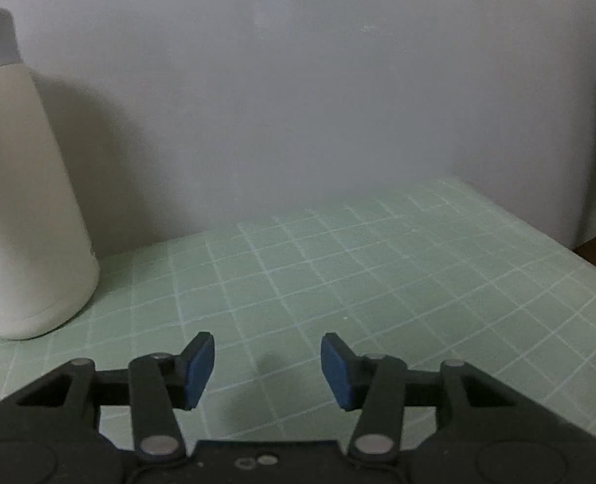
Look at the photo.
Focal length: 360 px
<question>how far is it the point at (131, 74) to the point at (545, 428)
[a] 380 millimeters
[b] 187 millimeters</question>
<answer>a</answer>
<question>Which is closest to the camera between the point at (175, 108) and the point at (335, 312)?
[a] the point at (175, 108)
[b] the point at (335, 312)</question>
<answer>b</answer>
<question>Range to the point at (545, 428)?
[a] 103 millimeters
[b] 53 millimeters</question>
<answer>b</answer>
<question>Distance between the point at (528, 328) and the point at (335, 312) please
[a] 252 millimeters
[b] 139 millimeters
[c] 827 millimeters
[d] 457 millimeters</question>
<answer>b</answer>
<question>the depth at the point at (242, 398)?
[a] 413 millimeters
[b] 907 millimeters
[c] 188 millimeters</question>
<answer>c</answer>
